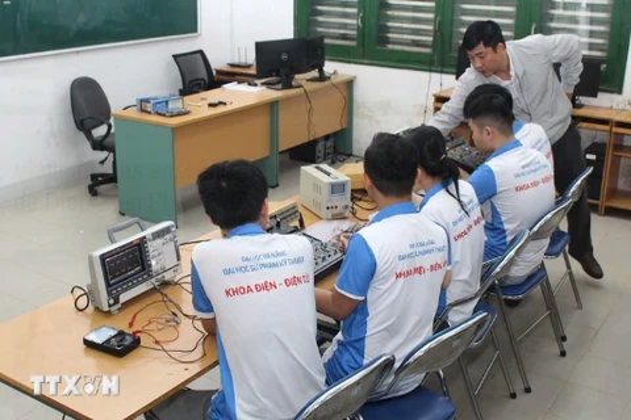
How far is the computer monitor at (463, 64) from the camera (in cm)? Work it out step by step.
Edge pixels: (460, 46), (457, 79)
True size ≈ 27.9 cm
Size in the image = √((460 − 457)² + (79 − 46)²) = 33 px
Focal length ≈ 740 px
Distance from the camera = focal length × true size / size in the image = 740 × 27.9 / 33 = 625.6 cm
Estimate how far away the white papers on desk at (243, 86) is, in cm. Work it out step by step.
Edge pixels: (223, 84), (264, 89)
True size ≈ 34.5 cm
Size in the image = √((264 − 223)² + (89 − 84)²) = 41 px
Distance from the camera = focal length × true size / size in the image = 740 × 34.5 / 41 = 622.7 cm
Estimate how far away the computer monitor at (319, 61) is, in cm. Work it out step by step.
Edge pixels: (317, 36), (319, 81)
True size ≈ 39.8 cm
Size in the image = √((319 − 317)² + (81 − 36)²) = 45 px
Distance from the camera = focal length × true size / size in the image = 740 × 39.8 / 45 = 654.5 cm
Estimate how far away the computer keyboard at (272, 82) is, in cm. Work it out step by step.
Edge pixels: (260, 83), (281, 80)
True size ≈ 18.1 cm
Size in the image = √((281 − 260)² + (83 − 80)²) = 21 px
Distance from the camera = focal length × true size / size in the image = 740 × 18.1 / 21 = 637.8 cm
